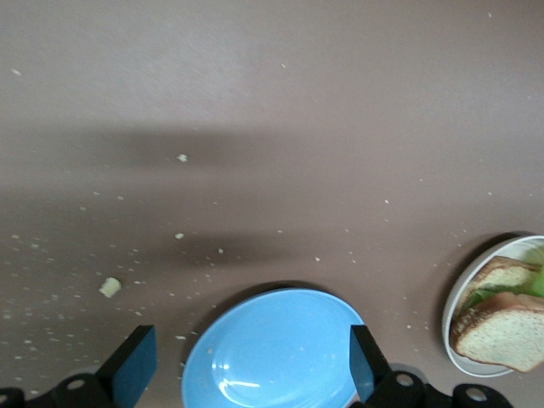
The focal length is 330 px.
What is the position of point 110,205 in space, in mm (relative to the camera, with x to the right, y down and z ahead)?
(-136, -2, 271)

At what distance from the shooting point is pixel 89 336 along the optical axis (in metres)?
0.299

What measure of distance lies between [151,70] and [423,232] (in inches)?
12.26

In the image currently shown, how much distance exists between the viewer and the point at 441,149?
337 millimetres

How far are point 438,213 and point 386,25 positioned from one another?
0.200m

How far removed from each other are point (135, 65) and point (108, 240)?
143 mm

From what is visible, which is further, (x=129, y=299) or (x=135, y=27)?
(x=129, y=299)

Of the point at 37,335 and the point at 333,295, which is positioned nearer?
the point at 37,335

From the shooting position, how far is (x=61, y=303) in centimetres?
28.4

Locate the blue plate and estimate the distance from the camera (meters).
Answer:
[272,348], 0.350 meters

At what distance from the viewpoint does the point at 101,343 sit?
0.997 ft

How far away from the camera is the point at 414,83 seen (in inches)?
12.13

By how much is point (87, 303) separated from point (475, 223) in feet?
1.353

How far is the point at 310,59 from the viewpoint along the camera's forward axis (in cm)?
27.8

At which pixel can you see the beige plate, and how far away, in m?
[449,311], 0.377 m

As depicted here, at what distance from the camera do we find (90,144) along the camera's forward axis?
25.4 cm

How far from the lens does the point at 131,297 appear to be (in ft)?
0.978

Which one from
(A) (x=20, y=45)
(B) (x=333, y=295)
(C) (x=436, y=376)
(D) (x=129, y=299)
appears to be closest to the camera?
(A) (x=20, y=45)

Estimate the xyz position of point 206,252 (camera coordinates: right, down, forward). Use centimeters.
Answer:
(-6.3, 4.2, 30.5)
